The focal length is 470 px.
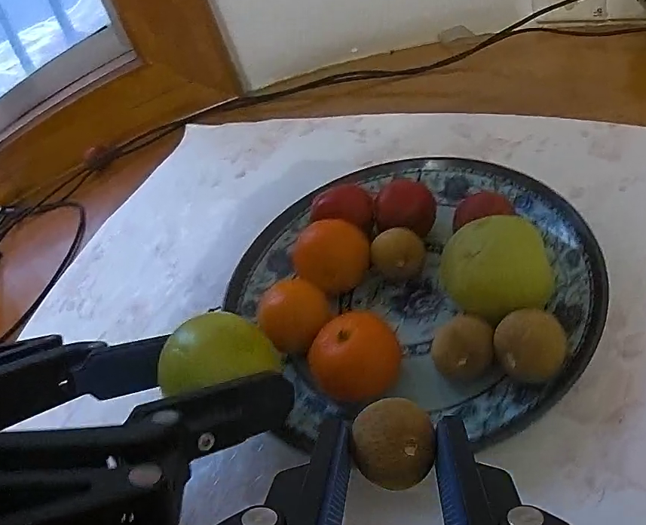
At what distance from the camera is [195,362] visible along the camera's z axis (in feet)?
0.47

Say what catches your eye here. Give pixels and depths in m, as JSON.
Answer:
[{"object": "brown kiwi", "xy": [394, 445], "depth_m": 0.106}, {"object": "blue patterned plate", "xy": [582, 250], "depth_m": 0.183}, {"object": "large green apple", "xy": [212, 352], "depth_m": 0.145}]

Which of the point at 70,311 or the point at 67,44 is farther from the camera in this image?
the point at 67,44

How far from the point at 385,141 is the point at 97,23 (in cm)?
62.3

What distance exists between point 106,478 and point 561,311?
0.17 meters

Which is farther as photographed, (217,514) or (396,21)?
(396,21)

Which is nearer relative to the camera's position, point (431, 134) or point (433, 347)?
point (433, 347)

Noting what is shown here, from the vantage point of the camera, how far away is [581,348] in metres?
0.15

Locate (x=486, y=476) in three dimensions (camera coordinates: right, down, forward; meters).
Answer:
(0.033, 0.044, 0.085)

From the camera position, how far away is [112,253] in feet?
1.10

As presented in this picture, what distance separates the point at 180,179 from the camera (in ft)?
1.26

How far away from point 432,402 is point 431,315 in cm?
4.3

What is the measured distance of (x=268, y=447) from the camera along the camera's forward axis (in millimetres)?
184

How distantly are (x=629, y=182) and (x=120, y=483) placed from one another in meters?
0.28

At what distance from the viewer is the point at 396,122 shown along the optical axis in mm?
349

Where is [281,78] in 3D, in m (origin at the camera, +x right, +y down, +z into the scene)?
(-0.052, -0.211, 0.502)

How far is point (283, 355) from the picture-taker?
0.21m

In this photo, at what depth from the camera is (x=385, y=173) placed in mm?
263
